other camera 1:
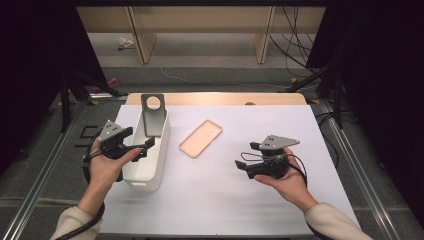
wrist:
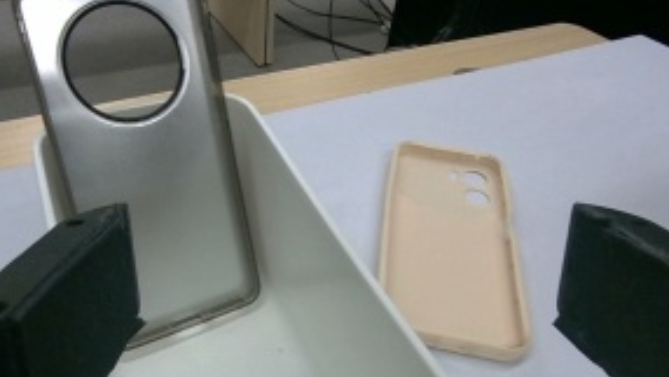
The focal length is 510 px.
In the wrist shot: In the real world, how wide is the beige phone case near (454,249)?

A gripper closing on the beige phone case near (454,249) needs an opening of about 0.086m.

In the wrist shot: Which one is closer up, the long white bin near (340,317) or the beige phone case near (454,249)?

Between the long white bin near (340,317) and the beige phone case near (454,249), the one closer to the camera is the long white bin.

